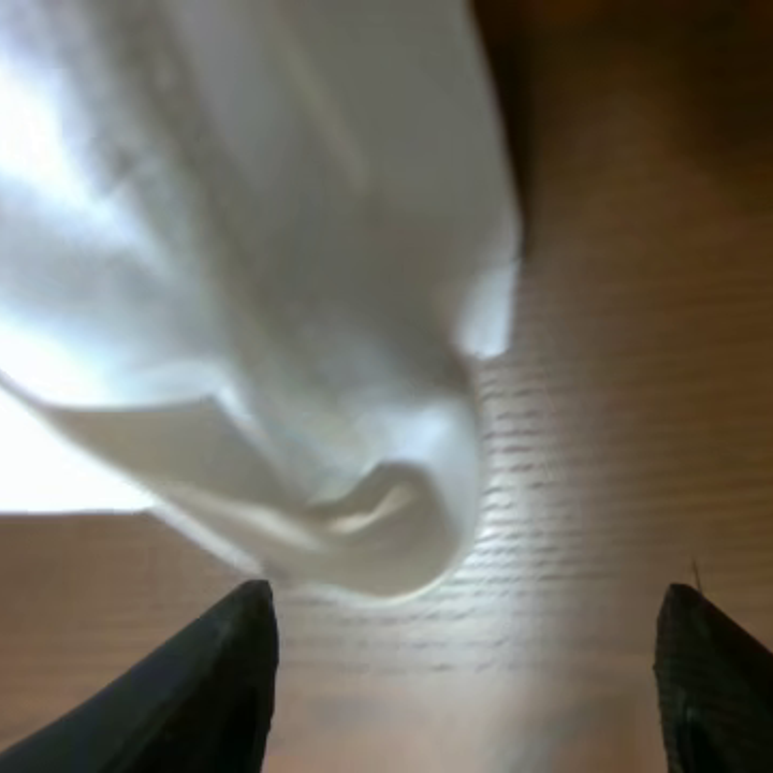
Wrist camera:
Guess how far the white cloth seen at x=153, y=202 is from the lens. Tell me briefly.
Depth: 156 millimeters.
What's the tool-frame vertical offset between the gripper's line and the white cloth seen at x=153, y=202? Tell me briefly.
Roughly 43 millimeters up.
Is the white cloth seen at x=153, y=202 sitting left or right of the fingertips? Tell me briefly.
For the white cloth seen at x=153, y=202, it's left.
